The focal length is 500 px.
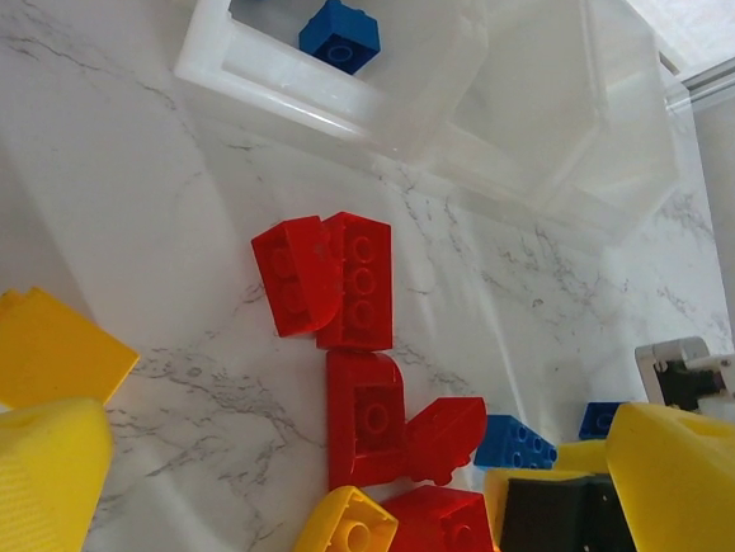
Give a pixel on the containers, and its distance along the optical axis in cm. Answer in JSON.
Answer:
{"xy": [519, 109], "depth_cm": 35.2}

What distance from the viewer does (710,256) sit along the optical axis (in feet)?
2.079

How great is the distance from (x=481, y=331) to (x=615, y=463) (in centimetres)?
22.4

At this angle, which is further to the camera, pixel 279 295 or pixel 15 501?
pixel 279 295

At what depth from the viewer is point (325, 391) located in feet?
0.783

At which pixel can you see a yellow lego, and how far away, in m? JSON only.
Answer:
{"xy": [342, 538], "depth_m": 0.206}

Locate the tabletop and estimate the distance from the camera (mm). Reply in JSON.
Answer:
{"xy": [102, 196], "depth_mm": 192}

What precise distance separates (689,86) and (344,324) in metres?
0.782

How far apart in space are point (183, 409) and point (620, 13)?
420mm

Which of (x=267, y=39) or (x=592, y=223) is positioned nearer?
(x=267, y=39)

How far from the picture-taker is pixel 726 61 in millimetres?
715

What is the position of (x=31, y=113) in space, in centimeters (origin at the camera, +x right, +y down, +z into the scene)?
(-12.7, -6.1, 18.2)

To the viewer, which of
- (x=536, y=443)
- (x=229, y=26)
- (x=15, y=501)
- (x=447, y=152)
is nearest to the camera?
(x=15, y=501)

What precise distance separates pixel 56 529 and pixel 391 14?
28.2 centimetres

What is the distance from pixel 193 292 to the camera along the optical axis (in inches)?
8.19

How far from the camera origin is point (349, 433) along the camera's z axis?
21.8 cm

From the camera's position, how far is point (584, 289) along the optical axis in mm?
414

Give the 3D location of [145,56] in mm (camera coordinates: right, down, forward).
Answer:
(-98, -97, 215)

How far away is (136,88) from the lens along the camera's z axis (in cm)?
20.9

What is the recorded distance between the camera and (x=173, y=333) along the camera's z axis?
0.199 meters
